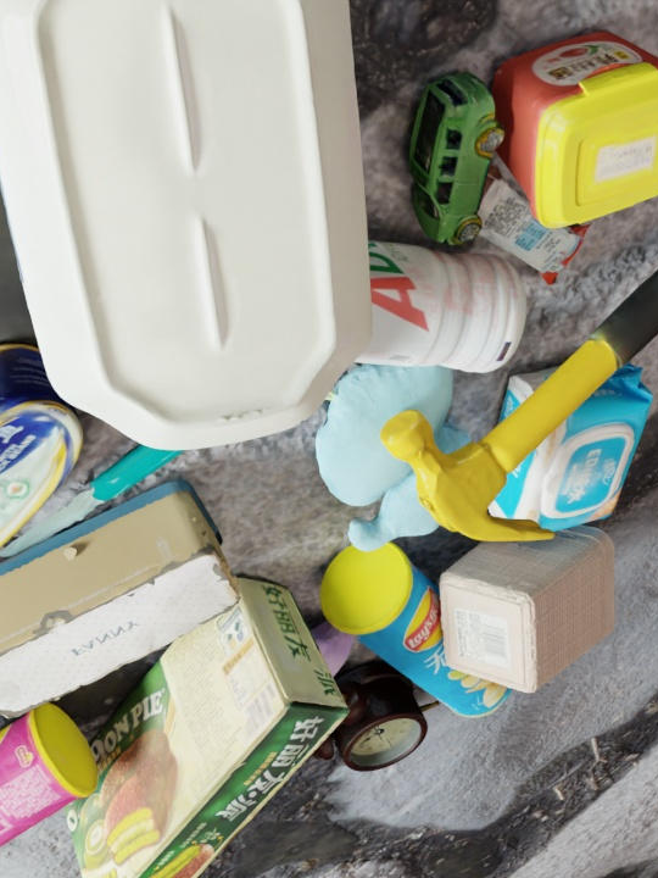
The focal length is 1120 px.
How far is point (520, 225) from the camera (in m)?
0.64
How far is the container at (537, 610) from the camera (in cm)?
81.5
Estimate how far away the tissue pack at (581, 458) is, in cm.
78.4
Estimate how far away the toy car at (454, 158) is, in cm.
58.8
